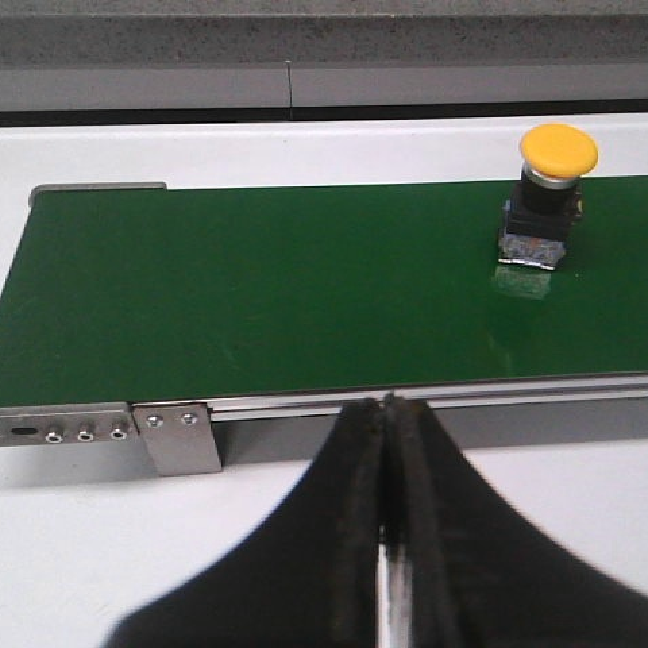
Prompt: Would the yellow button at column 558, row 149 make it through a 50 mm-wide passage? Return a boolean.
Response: True

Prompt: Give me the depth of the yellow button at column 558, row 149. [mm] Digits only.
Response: 343

